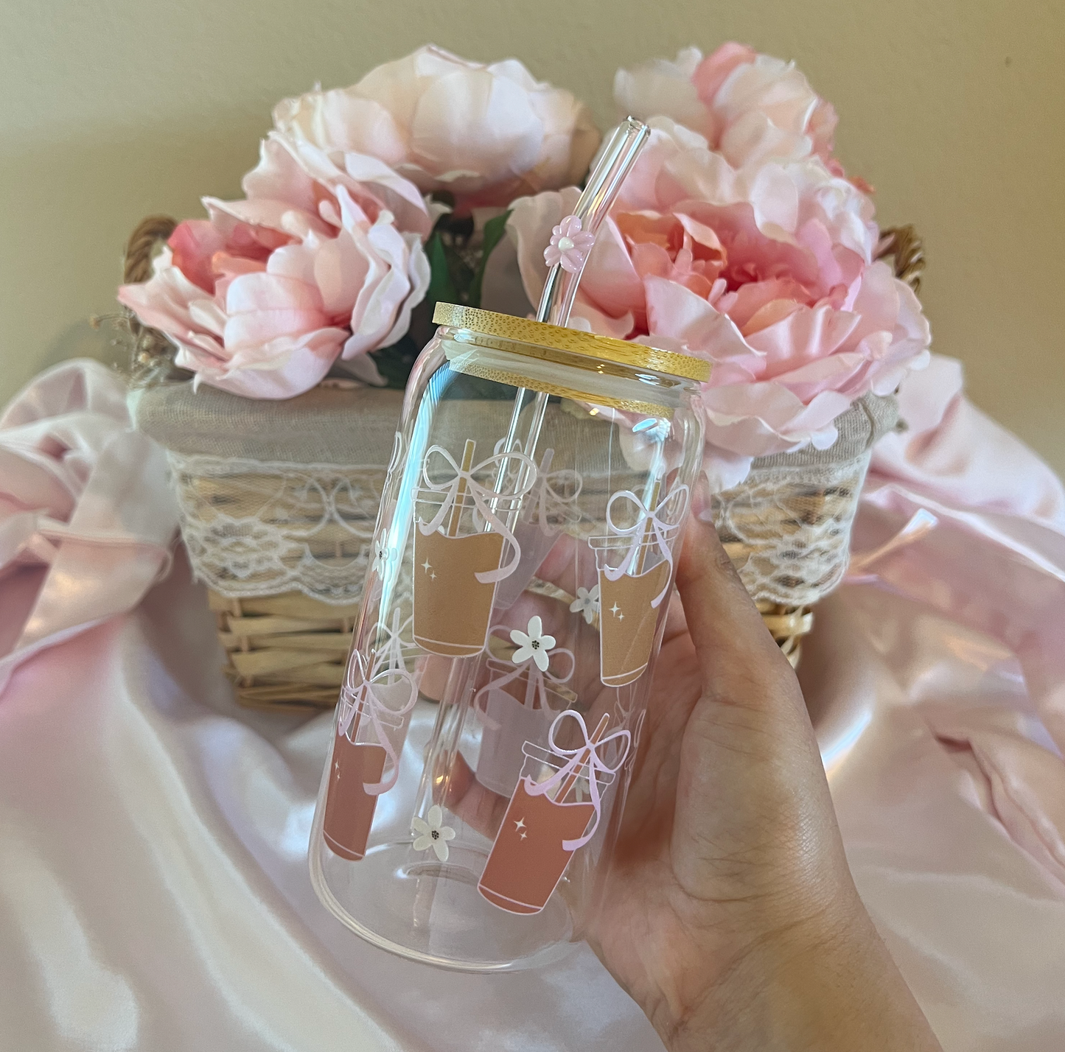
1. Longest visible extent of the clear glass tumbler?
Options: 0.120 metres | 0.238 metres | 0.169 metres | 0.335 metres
0.169 metres
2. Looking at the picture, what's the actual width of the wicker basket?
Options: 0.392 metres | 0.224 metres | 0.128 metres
0.224 metres
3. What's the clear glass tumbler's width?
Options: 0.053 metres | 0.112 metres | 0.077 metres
0.077 metres
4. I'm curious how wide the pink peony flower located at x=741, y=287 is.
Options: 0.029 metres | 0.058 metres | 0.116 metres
0.116 metres
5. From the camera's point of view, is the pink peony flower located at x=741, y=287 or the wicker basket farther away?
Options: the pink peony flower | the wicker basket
the wicker basket
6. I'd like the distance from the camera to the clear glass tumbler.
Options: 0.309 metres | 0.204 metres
0.309 metres
